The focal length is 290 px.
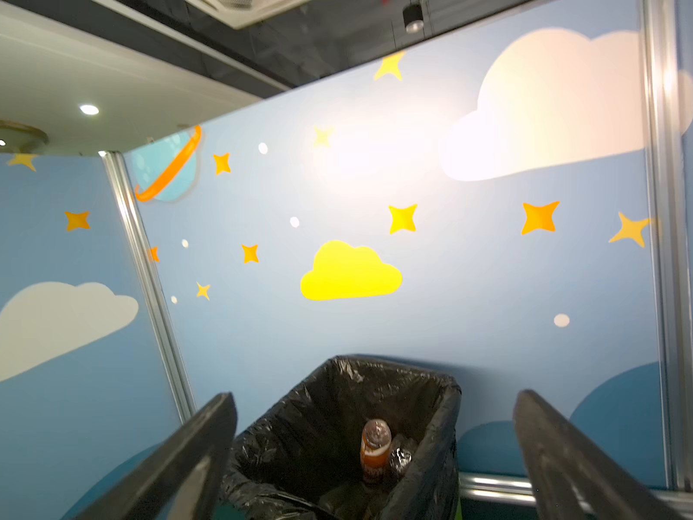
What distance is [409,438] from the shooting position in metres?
0.58

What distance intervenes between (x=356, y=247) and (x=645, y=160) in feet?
1.72

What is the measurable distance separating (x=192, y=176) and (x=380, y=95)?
49.8 cm

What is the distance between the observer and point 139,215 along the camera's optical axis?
839mm

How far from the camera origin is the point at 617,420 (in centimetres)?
54.9

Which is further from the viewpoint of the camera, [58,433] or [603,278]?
[58,433]

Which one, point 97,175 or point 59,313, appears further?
point 97,175

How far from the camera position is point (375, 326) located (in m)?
0.68

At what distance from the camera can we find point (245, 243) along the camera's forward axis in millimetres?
743

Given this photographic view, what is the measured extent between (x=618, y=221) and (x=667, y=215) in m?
0.06

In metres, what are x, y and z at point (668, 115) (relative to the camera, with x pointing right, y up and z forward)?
(0.478, 0.199, 0.380)

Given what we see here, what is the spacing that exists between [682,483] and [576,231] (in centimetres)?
48.2

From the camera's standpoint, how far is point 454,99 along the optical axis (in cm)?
50.0

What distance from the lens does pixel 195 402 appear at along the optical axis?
37.95 inches

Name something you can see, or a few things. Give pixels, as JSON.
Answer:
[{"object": "lit round lamp", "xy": [87, 108]}, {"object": "white ceiling", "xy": [66, 54]}]

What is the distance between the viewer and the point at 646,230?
451 millimetres

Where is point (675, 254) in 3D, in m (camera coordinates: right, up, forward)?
(0.531, 0.008, 0.425)

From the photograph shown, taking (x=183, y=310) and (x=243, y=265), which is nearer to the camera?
(x=243, y=265)
